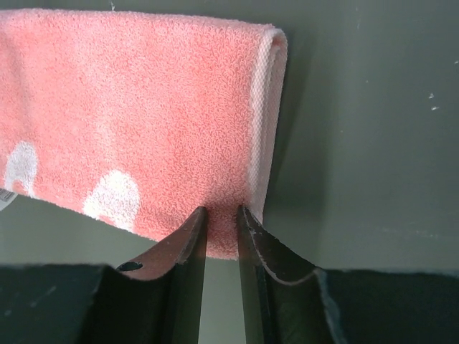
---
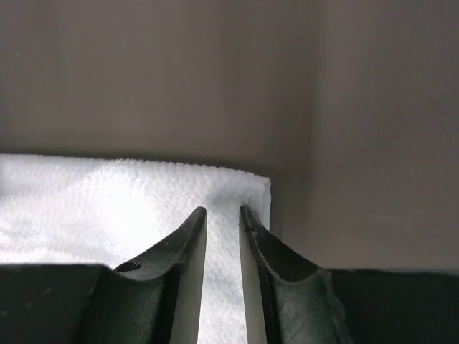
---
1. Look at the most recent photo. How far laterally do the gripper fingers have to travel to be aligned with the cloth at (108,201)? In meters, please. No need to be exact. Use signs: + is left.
+0.07
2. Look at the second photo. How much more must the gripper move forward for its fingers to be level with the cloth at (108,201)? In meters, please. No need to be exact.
0.02
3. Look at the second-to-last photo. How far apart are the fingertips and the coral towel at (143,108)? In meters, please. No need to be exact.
0.07
